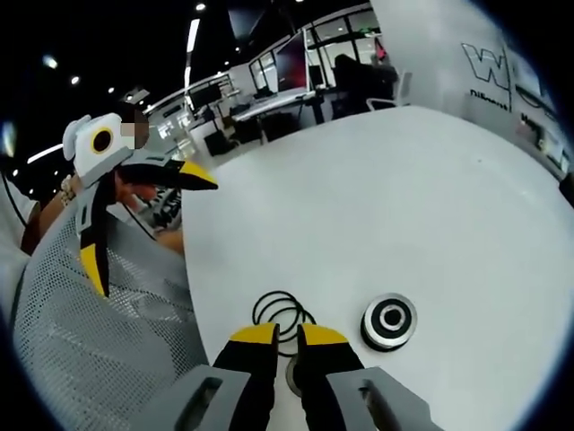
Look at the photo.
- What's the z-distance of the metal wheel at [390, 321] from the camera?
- 10.9 cm
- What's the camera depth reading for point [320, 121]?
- 67.1 cm
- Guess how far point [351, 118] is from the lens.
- 57.6 cm
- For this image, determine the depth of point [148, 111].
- 322.0 cm
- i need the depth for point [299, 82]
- 50.2 cm
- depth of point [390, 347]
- 10.5 cm
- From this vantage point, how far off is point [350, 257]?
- 18.2 cm
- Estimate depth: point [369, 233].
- 19.7 cm
